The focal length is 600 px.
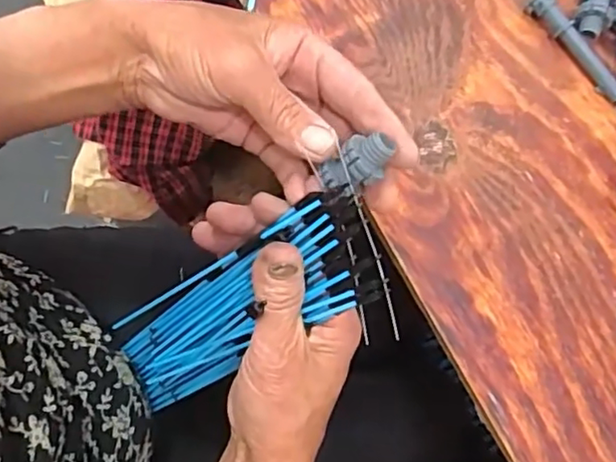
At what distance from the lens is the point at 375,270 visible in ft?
0.911

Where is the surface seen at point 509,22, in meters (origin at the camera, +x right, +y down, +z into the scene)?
(0.139, -0.143, 0.412)

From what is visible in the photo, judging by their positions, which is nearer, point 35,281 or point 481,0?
point 481,0

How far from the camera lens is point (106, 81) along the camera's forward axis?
12.38 inches

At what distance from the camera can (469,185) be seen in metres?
0.380

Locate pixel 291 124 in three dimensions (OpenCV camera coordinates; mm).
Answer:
(-8, -51, 287)

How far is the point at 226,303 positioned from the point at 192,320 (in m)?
0.032

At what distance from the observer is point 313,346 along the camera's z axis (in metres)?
0.307

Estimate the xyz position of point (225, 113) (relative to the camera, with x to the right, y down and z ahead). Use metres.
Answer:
(-0.044, -0.063, 0.323)

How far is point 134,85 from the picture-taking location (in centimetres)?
31.1

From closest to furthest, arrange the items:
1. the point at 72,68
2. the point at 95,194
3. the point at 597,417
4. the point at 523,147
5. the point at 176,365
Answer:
1. the point at 72,68
2. the point at 597,417
3. the point at 523,147
4. the point at 176,365
5. the point at 95,194

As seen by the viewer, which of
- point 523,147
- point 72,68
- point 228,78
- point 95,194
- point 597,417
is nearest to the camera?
point 228,78

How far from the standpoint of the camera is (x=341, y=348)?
313 millimetres

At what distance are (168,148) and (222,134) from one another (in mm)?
509

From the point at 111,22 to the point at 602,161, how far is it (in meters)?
0.314

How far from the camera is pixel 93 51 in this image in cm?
30.9

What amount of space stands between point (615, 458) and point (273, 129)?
10.70 inches

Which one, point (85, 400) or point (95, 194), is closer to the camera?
point (85, 400)

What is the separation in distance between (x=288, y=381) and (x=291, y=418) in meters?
0.019

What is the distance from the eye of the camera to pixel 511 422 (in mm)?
344

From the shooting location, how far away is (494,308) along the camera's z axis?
14.24 inches

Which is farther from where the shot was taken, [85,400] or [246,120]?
[85,400]

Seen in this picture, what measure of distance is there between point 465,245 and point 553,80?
134 millimetres
